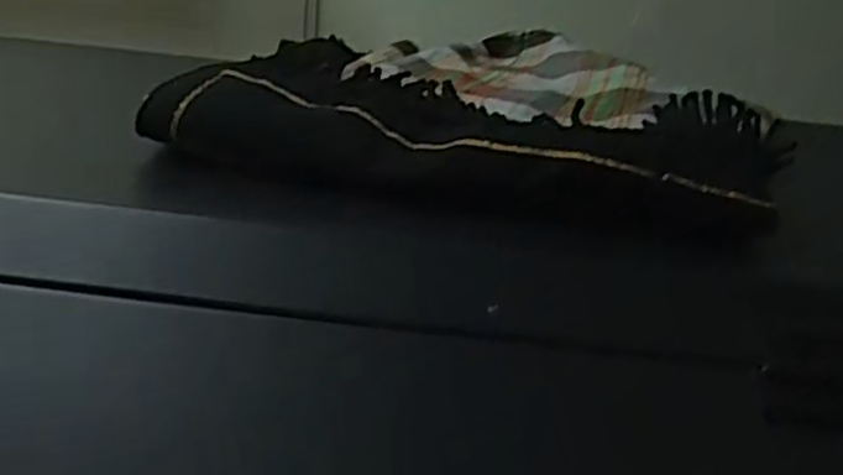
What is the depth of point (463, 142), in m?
0.529
